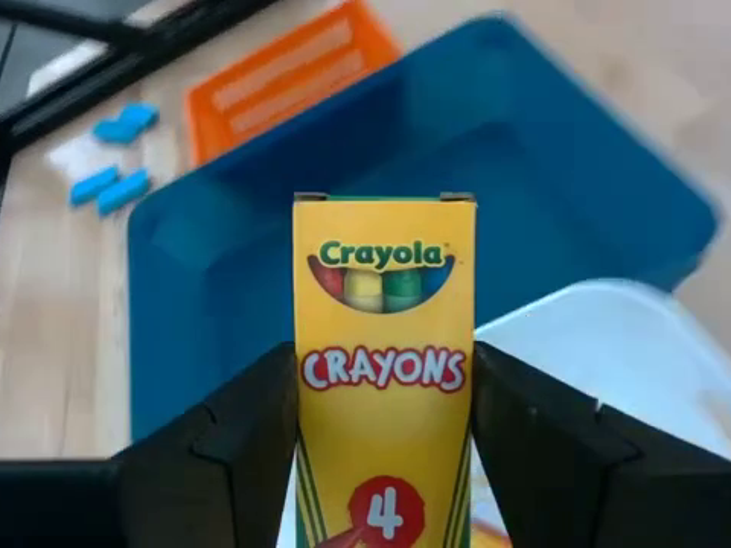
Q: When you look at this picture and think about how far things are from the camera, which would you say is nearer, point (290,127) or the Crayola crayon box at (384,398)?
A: Crayola crayon box at (384,398)
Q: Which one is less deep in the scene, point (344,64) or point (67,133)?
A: point (344,64)
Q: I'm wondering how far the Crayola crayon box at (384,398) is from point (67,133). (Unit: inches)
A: 23.3
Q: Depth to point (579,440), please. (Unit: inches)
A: 2.6
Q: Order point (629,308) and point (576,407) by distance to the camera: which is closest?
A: point (576,407)
